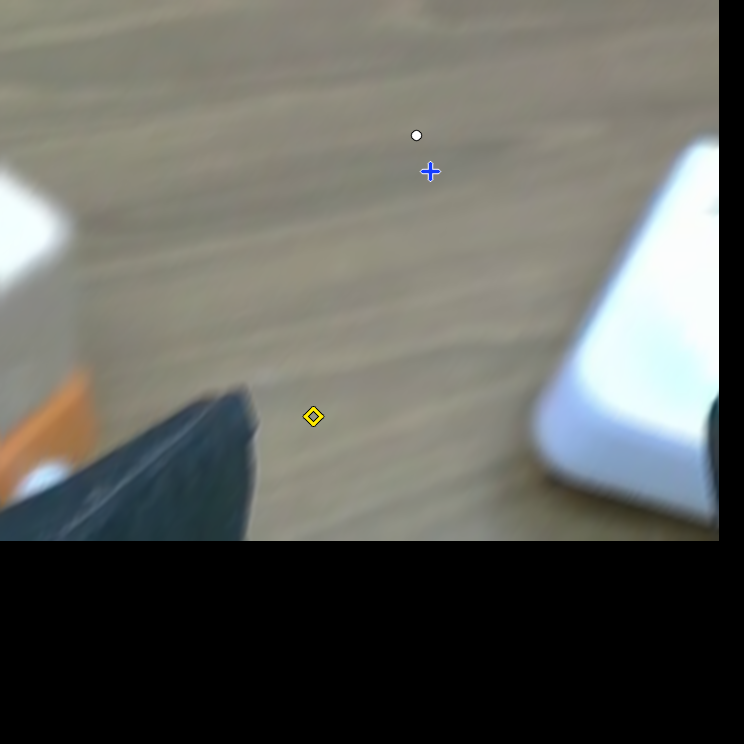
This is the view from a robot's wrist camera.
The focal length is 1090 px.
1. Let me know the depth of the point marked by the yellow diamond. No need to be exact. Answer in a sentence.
The camera is separated from the point marked by the yellow diamond by 12 in.
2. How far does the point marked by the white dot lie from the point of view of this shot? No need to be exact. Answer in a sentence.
The distance from the camera to the point marked by the white dot is 15 in.
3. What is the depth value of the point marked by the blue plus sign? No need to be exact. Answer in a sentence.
The z-distance from the camera to the point marked by the blue plus sign is 15 in.
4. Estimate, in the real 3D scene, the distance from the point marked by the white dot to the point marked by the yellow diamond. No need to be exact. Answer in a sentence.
The estimated distance from the point marked by the yellow diamond to the point marked by the white dot is 5 in.
